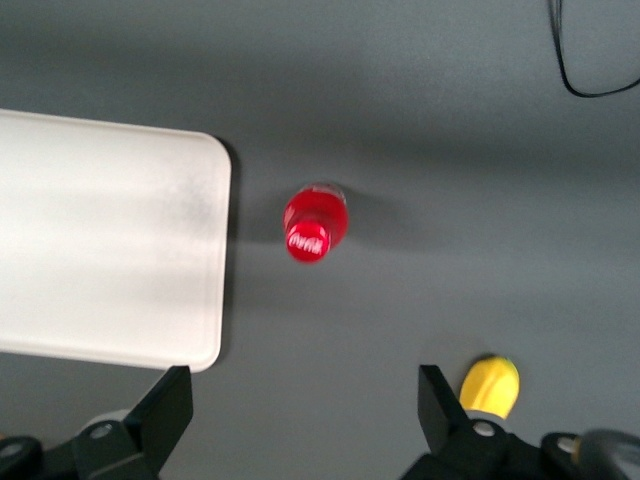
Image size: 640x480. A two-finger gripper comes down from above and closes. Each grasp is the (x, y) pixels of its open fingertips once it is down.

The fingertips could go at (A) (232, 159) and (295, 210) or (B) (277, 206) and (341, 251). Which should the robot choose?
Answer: B

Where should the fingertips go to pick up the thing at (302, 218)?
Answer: [[275, 212], [348, 230]]

